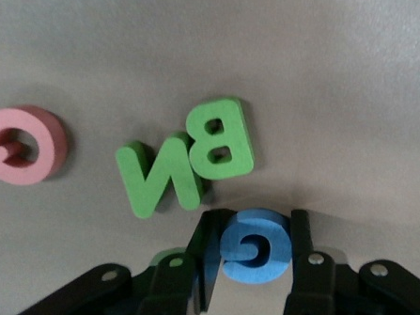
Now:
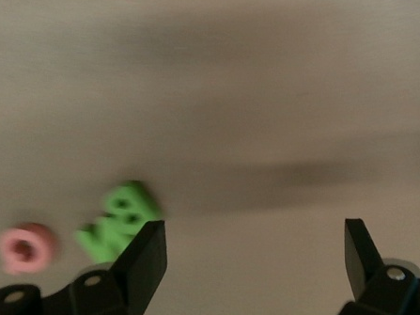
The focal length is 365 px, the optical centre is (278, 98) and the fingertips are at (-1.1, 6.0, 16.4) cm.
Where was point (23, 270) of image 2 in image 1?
[3, 177]
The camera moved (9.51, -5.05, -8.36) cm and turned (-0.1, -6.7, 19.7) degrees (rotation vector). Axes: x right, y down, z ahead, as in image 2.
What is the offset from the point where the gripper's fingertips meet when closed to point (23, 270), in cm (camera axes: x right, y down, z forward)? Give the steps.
Match in image 1: (3, 177)
Lens distortion: small
Without the rotation = (3, 177) rotated by (0.1, 6.7, -19.7) degrees = (102, 246)
Shift in x = 102 - 23 = 79 px
Pixels from centre = 102 - 278 = -176 px
Depth = (focal length × move right - pixels from centre × move ahead) / shift = (365 × 9.51 - (-176) × (-8.36)) / 79 = (3471.15 - 1471.36) / 79 = 1999.79 / 79 = 25.3 cm
Right of the camera ≈ -17.9 cm
Down from the camera ≈ 12.1 cm
From the fingertips = (right, down, depth) - fingertips = (-17.9, 12.1, 25.3) - (-1.1, 6.0, 16.4) = (-16.8, 6.1, 8.9) cm
Is that point where the fingertips would close? no
